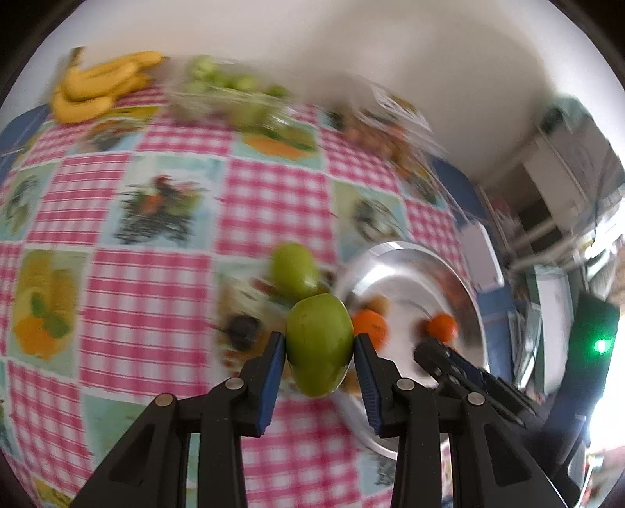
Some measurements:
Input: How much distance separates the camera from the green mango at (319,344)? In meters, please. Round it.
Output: Approx. 0.11 m.
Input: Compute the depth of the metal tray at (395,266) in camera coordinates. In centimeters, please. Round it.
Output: Approx. 26 cm.
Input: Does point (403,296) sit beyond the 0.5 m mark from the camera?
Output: No.
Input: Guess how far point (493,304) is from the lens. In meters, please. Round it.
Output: Approx. 0.35 m.
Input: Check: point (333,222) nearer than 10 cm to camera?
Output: No.
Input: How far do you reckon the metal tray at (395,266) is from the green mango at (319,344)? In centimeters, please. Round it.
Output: Approx. 18 cm.
